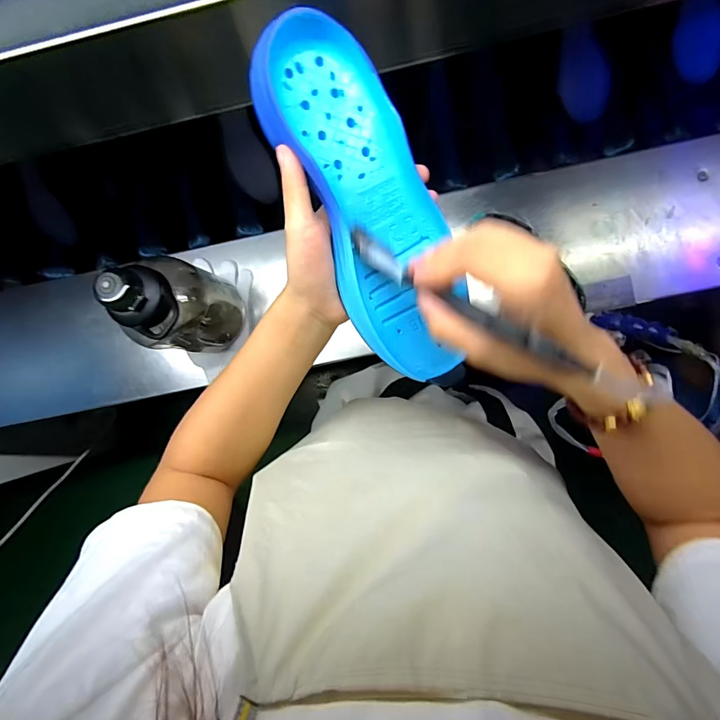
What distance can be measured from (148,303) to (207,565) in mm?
347

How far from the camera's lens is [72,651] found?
176mm

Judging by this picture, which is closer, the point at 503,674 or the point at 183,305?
the point at 503,674

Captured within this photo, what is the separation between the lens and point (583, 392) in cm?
24.5

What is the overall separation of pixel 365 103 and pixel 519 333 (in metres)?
0.195

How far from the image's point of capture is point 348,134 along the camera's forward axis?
0.267 meters

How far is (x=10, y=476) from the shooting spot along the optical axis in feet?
3.210

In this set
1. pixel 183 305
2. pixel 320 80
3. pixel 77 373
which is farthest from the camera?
pixel 77 373

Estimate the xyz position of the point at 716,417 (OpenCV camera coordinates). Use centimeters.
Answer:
(41.2, 6.6, 43.7)

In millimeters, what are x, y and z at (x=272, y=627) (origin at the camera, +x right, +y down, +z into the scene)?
(-38, 118, 179)

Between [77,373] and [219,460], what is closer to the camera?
[219,460]

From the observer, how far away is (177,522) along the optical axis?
0.252 metres

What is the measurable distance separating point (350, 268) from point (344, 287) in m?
0.015

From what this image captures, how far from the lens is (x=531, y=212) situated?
633 millimetres

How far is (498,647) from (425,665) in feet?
0.097

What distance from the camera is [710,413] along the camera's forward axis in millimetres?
445

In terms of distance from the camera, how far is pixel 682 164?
23.57 inches

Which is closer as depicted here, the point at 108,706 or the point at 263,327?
the point at 108,706

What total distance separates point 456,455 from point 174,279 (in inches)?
17.62

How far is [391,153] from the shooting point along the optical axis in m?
0.273

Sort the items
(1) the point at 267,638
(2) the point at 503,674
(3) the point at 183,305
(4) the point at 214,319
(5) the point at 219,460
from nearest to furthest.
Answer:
(2) the point at 503,674 < (1) the point at 267,638 < (5) the point at 219,460 < (3) the point at 183,305 < (4) the point at 214,319

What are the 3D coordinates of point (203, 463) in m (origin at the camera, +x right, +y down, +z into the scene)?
(-0.121, 0.080, 0.316)

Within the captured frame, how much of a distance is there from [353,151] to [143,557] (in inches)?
11.14
